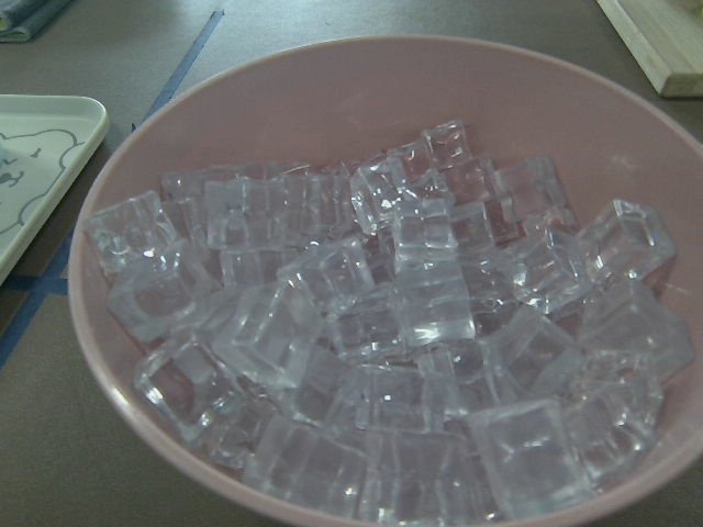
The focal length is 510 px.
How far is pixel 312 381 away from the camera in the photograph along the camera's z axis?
0.515ft

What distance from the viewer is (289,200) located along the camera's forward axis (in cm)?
20.5

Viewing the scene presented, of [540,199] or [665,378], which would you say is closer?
[665,378]

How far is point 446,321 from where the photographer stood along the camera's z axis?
0.599 ft

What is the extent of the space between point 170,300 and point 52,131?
261mm

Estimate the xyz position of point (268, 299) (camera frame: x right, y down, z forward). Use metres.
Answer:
(-0.027, 0.011, 0.166)

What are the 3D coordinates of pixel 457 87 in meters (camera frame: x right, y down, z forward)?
(0.046, -0.079, 0.225)

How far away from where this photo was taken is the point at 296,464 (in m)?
0.134

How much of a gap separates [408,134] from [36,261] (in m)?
0.209

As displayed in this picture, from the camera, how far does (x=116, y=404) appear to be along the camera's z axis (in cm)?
11.5

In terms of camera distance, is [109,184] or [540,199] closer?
[109,184]

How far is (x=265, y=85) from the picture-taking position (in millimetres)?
224

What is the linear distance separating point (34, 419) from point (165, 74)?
28.4 centimetres

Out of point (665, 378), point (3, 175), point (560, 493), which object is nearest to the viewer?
point (560, 493)

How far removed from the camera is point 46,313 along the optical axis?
25.3 cm

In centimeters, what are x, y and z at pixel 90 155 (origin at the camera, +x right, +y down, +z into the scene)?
(-16.8, -7.2, 32.9)

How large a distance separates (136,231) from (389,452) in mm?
106

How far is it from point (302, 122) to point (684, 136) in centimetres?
15.1

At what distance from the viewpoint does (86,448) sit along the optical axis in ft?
0.682

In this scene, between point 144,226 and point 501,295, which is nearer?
point 144,226

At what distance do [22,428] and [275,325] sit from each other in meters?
0.136

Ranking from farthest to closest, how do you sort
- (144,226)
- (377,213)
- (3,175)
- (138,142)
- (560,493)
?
1. (3,175)
2. (377,213)
3. (138,142)
4. (144,226)
5. (560,493)

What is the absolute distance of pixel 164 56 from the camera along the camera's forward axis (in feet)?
1.374
